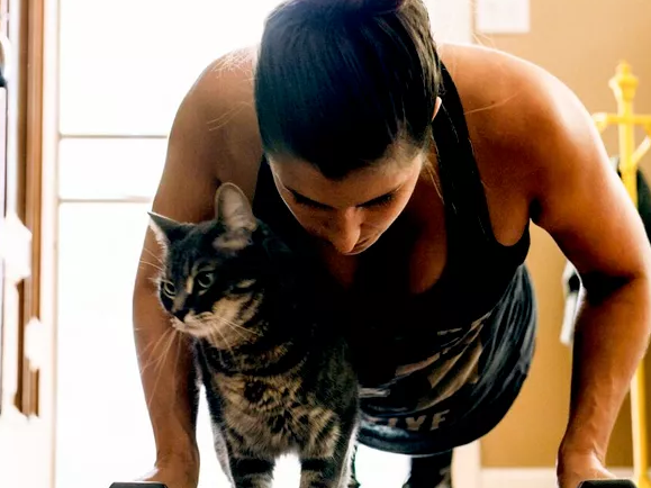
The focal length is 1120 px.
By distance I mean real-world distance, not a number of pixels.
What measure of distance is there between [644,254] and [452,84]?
345mm

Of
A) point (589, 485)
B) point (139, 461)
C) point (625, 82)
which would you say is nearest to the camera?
point (589, 485)

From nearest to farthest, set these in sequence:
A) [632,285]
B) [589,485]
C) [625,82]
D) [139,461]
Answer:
[589,485]
[632,285]
[625,82]
[139,461]

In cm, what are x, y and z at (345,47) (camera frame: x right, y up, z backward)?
(2, 17, -95)

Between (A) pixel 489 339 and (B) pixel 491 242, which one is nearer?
(B) pixel 491 242

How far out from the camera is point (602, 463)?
1230mm

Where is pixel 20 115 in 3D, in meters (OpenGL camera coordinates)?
(-0.79, 0.34, -3.00)

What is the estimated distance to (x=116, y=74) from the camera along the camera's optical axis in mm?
3375

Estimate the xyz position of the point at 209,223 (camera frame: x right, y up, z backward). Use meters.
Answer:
(-0.12, 0.02, -1.19)

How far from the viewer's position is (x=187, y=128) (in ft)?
4.17

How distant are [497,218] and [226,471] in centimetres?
44

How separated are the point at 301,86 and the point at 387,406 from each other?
73cm

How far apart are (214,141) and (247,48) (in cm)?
11

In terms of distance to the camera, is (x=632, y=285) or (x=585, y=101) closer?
(x=632, y=285)

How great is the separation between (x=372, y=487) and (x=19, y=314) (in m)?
1.08

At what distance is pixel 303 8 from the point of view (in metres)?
1.00

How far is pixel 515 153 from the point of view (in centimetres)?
120

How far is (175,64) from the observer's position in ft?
11.0

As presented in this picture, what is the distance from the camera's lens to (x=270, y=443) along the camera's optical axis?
1.20m

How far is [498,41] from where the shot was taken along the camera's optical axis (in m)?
3.05

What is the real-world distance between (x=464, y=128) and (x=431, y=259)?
192 millimetres

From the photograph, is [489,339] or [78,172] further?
[78,172]

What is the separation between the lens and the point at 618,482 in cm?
109
